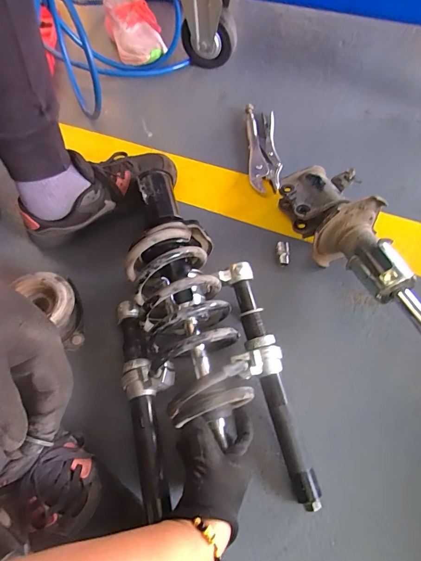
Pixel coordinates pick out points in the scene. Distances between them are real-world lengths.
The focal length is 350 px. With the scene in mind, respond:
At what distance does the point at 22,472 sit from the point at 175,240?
0.331 m

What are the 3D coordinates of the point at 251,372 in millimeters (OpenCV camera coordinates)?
(53, 118, 453)

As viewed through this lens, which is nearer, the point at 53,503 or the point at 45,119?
the point at 53,503

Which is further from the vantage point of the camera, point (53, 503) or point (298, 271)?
point (298, 271)

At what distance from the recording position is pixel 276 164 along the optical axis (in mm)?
676

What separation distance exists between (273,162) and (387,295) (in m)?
0.340

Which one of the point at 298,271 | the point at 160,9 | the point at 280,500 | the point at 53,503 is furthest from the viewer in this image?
the point at 160,9

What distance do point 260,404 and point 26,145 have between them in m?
0.470

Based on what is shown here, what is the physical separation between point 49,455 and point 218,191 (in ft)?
1.612

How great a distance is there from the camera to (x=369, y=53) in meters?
0.797

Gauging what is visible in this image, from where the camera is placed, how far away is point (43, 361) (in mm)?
235

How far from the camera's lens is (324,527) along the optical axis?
1.423 feet

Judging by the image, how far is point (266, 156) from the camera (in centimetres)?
68.7

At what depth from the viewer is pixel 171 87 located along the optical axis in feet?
2.680

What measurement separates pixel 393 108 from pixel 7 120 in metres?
0.708

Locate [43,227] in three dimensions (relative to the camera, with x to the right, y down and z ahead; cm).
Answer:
(-26.9, -8.5, 56.8)

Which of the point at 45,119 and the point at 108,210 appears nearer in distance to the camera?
the point at 45,119

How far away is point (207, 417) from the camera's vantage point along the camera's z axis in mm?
435

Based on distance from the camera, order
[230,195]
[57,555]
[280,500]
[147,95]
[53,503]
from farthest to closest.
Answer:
[147,95]
[230,195]
[280,500]
[53,503]
[57,555]

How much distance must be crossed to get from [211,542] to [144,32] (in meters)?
0.950

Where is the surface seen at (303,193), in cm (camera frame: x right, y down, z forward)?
(15.5, -14.4, 58.5)

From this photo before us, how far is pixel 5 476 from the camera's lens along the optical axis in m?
0.352

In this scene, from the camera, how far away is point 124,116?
2.515 feet
